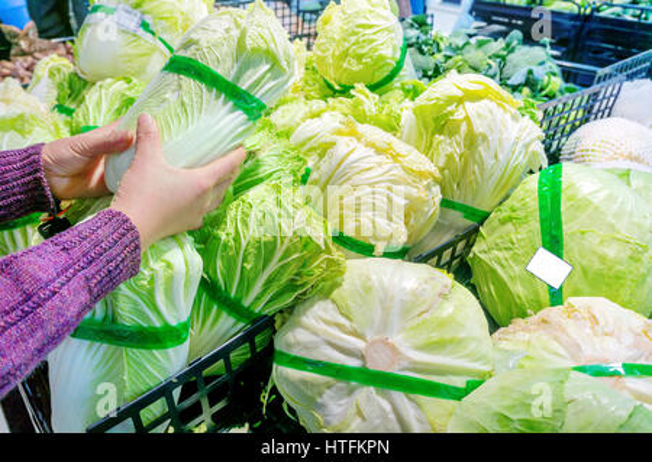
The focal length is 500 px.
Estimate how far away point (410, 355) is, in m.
0.457
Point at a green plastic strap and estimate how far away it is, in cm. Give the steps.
Location: (375, 377)
Edges: (274, 359), (470, 393)
Size in pixels = sqrt((470 - 274)**2 + (393 - 359)**2) = 199 px
Actual size ~ 18.1 cm
Depth = focal length * actual size / size in pixels = 500 * 18.1 / 199 = 45.5 cm
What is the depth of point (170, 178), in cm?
45.4
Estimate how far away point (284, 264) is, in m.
0.489
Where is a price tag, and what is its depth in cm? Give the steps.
Location: (549, 268)
Edges: (532, 258), (567, 277)
Size in pixels = sqrt((567 - 532)**2 + (277 - 258)**2) = 40 px
Actual size ~ 4.5 cm
Depth = focal length * actual size / size in pixels = 500 * 4.5 / 40 = 56.2 cm
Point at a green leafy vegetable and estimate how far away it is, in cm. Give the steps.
Location: (383, 342)
Edges: (276, 383), (481, 316)
Size in pixels = sqrt((481 - 276)**2 + (383 - 316)**2) = 216 px
Actual size ~ 20.5 cm
Depth = focal length * actual size / size in pixels = 500 * 20.5 / 216 = 47.5 cm
